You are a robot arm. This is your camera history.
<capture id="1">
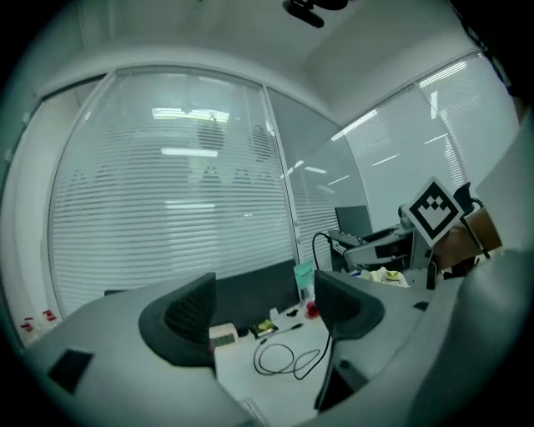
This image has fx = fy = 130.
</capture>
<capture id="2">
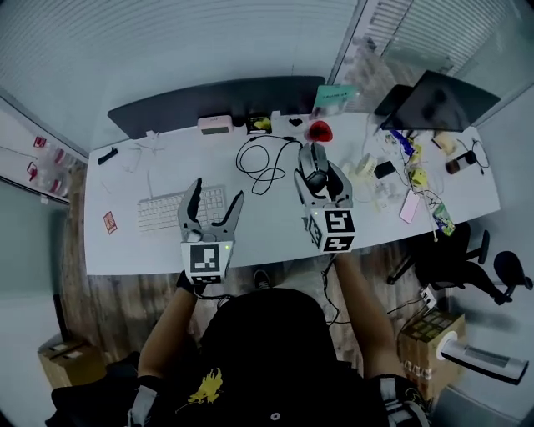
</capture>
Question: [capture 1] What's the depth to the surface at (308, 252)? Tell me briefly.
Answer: Roughly 734 mm from the viewpoint.

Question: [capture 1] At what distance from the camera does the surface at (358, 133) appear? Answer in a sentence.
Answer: I'd say 1354 mm.

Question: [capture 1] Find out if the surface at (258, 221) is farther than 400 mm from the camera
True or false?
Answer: true

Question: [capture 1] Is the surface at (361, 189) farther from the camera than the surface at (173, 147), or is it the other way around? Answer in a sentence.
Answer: The farther one is the surface at (361, 189).

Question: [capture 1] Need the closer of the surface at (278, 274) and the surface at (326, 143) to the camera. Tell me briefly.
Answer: The surface at (278, 274), it seems.

